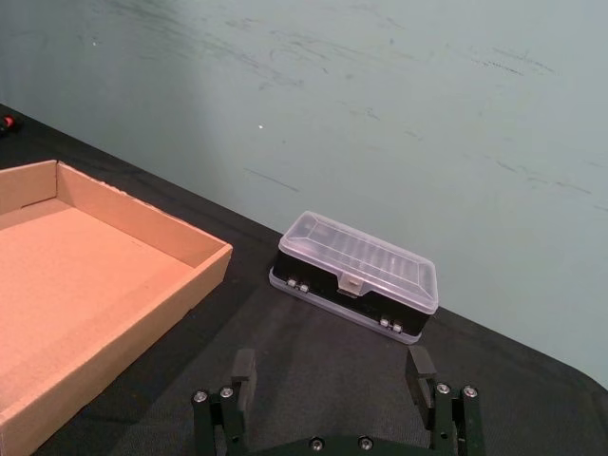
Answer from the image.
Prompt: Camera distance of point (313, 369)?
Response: Roughly 0.287 m

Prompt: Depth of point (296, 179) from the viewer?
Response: Roughly 0.713 m

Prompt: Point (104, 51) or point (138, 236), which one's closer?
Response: Point (138, 236)

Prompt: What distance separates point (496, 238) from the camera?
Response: Roughly 0.624 m

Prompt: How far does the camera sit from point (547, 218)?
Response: Roughly 0.587 m

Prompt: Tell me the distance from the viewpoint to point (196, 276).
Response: Roughly 0.276 m

